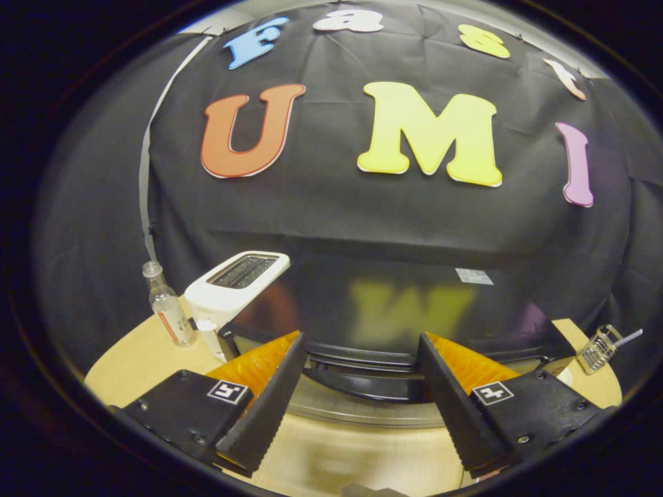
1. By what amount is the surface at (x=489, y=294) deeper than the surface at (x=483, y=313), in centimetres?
About 3.6 centimeters.
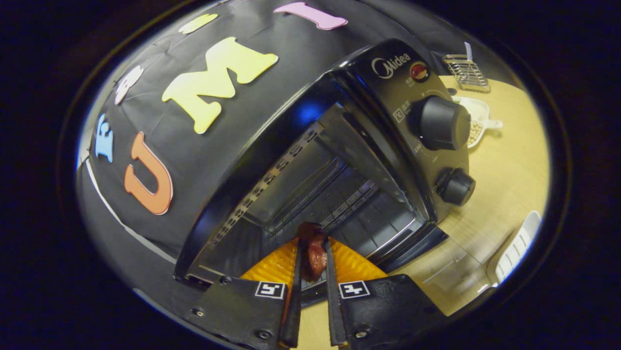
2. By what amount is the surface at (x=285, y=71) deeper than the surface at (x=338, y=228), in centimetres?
About 16.1 centimeters.
